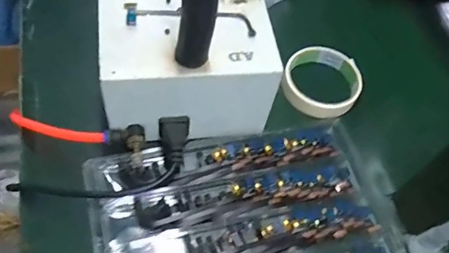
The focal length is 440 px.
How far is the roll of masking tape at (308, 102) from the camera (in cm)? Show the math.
Opposite edges: (280, 84), (363, 84)
Actual size ≈ 9.3 cm
Size in the image = 363 − 280 = 83 px
Distance from the camera = focal length × actual size / size in the image = 440 × 9.3 / 83 = 49.3 cm
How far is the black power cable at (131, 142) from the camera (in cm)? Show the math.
Opposite edges: (12, 121), (189, 127)
Actual size ≈ 16.3 cm
Size in the image = √((189 − 12)² + (127 − 121)²) = 177 px
Distance from the camera = focal length × actual size / size in the image = 440 × 16.3 / 177 = 40.5 cm
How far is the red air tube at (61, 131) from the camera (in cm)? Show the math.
Opposite edges: (9, 116), (105, 142)
Actual size ≈ 9.6 cm
Size in the image = √((105 − 9)² + (142 − 116)²) = 99 px
Distance from the camera = focal length × actual size / size in the image = 440 × 9.6 / 99 = 42.7 cm
